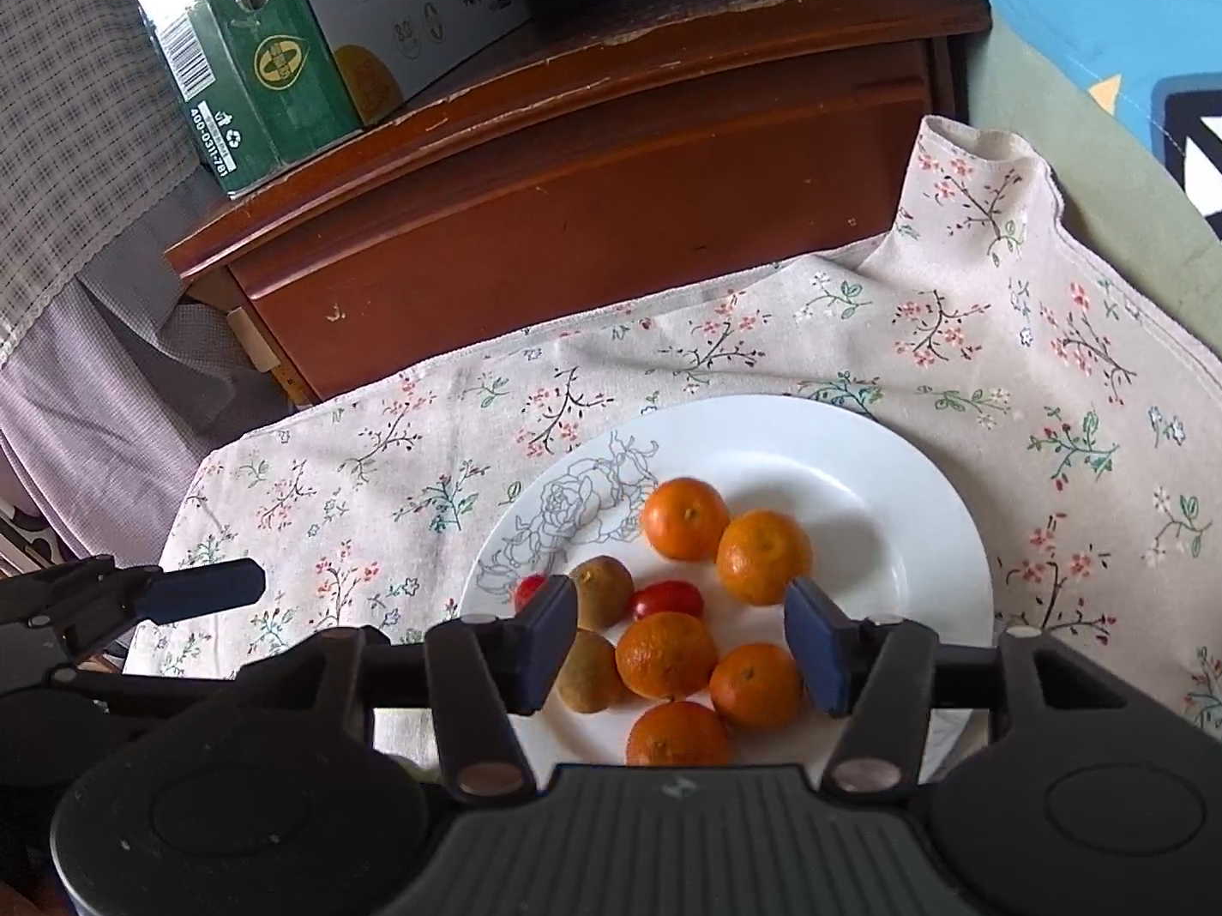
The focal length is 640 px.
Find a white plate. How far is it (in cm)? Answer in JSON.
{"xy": [898, 546], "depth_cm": 22.7}
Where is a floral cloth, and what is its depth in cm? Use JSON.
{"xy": [1150, 523], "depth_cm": 19.5}
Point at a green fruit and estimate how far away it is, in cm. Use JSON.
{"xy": [602, 581], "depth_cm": 22.6}
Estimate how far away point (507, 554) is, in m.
0.27
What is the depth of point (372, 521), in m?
0.32
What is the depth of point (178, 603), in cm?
17.6
